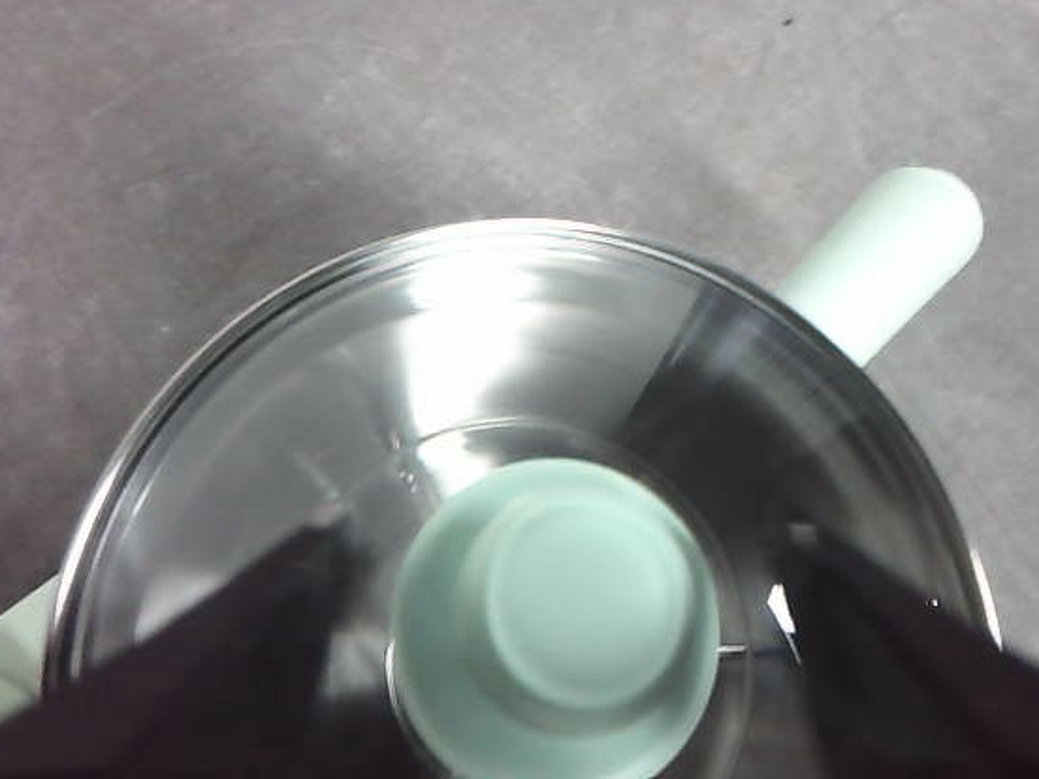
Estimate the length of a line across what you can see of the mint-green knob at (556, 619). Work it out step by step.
Physical span ≈ 4.4 cm
Edges: (392, 619), (719, 619)
Apparent span = 719 − 392 = 327 px
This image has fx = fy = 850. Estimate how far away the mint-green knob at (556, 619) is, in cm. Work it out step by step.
Depth = focal length × physical span / apparent span = 850 × 4.4 / 327 = 11.4 cm
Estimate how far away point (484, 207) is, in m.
0.34
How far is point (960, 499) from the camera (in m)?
0.32
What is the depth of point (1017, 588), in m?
0.31
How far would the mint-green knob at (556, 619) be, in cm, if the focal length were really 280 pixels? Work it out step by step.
Depth = focal length × physical span / apparent span = 280 × 4.4 / 327 = 3.8 cm
